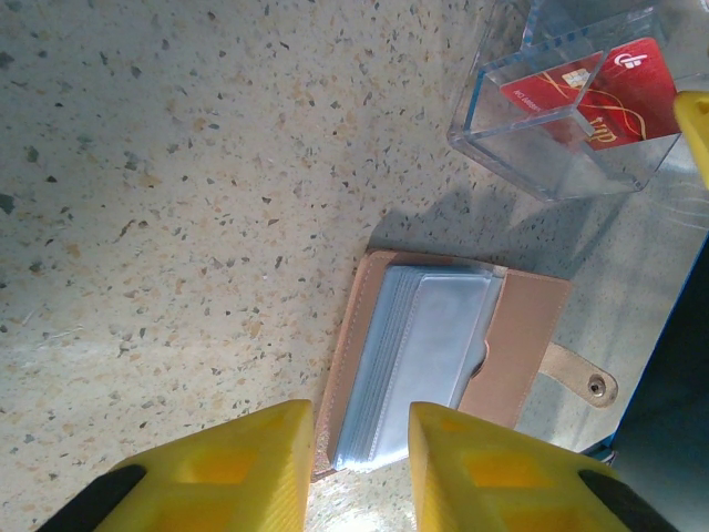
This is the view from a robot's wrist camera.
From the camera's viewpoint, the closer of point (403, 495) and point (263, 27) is point (263, 27).
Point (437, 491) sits 6 cm from the camera.
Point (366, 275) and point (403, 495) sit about 16 cm from each other.
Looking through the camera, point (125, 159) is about 10 cm away.
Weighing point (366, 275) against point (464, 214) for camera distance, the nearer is point (366, 275).
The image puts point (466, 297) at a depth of 20 cm.
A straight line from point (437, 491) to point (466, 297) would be 14 cm long.
